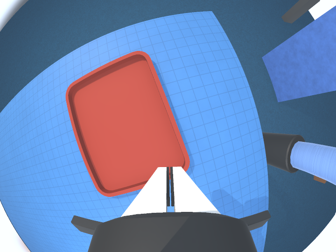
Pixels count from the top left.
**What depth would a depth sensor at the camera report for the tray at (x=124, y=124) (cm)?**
In this image, the depth of the tray at (x=124, y=124) is roughly 22.1 cm.

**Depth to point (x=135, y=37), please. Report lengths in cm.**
The distance between the lens and point (x=135, y=37) is 22.3 cm.

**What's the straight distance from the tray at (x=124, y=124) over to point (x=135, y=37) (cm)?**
Straight-line distance, the tray at (x=124, y=124) to point (x=135, y=37): 17.1 cm.

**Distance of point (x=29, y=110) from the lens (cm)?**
The range from the camera to point (x=29, y=110) is 22.0 cm.

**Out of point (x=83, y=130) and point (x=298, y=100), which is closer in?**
Of the two, point (x=83, y=130) and point (x=298, y=100), the one nearest the camera is point (x=83, y=130).

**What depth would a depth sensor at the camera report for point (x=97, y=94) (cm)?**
Along the camera's viewing axis, point (x=97, y=94) is 22.0 cm out.

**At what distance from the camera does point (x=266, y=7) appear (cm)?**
Point (x=266, y=7) lies at roughly 118.2 cm from the camera.

